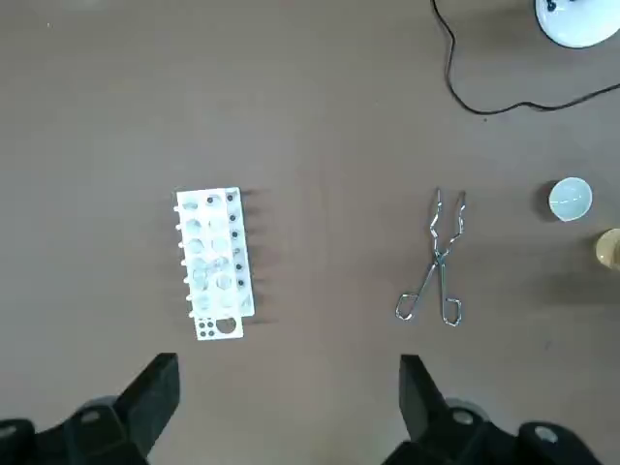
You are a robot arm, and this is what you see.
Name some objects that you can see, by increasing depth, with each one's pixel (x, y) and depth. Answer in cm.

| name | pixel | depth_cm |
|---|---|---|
| black cable | [587, 97] | 57.9 |
| small white cup | [570, 200] | 58.4 |

